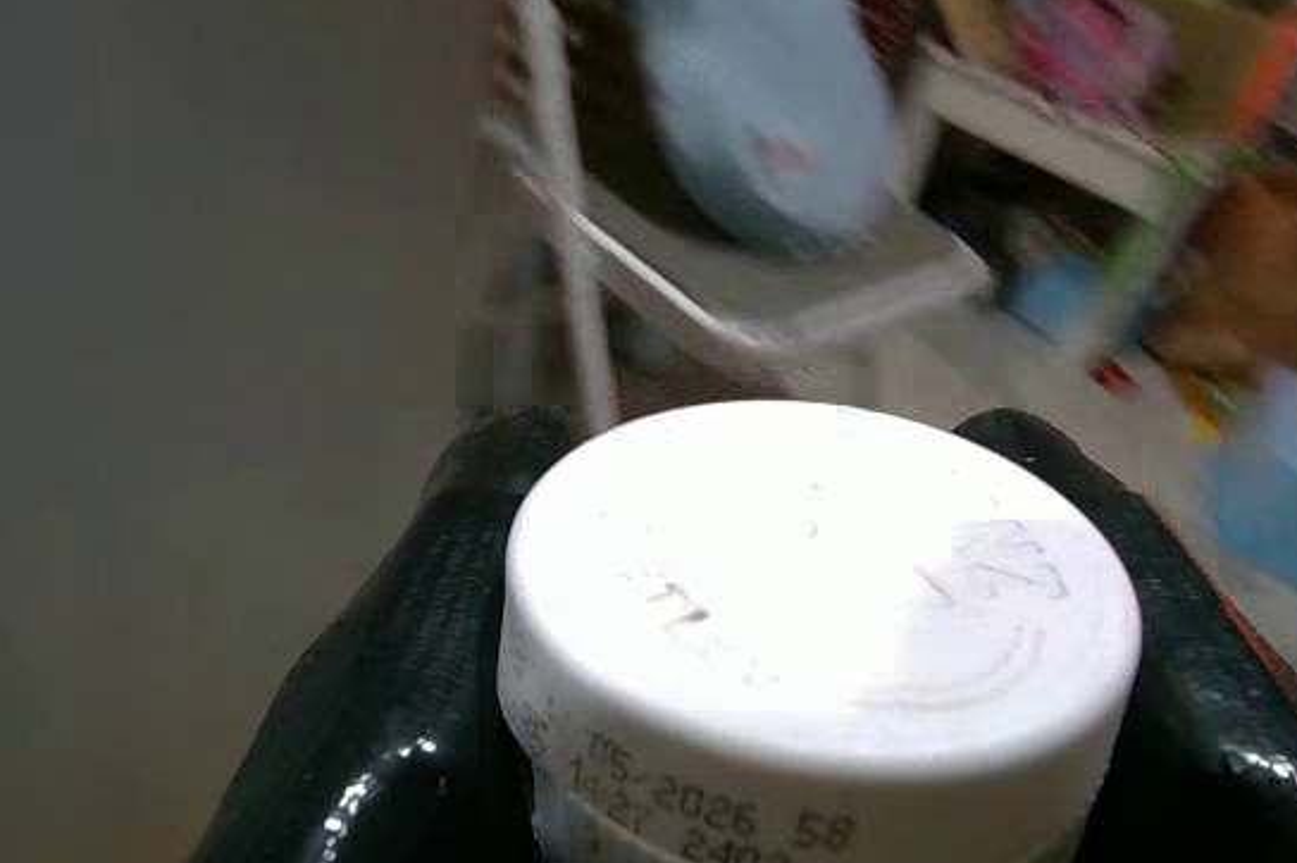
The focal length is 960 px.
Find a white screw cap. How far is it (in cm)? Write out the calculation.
Location: (816, 632)
Edges: (497, 688), (1131, 688)
Apparent size = 1131 - 497 = 634 px
Real size ≈ 3.8 cm
Distance from the camera = focal length × real size / apparent size = 960 × 3.8 / 634 = 5.8 cm
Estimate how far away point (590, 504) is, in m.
0.065
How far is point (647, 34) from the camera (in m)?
0.850
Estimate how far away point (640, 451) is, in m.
0.071
